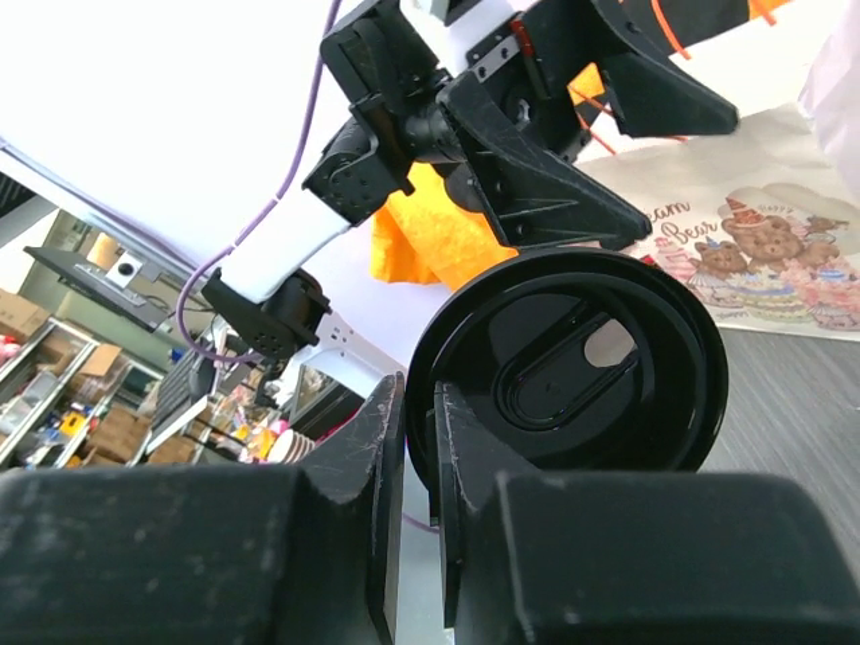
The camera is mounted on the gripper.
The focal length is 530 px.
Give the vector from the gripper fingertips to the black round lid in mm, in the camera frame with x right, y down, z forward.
(25, -12, 2)

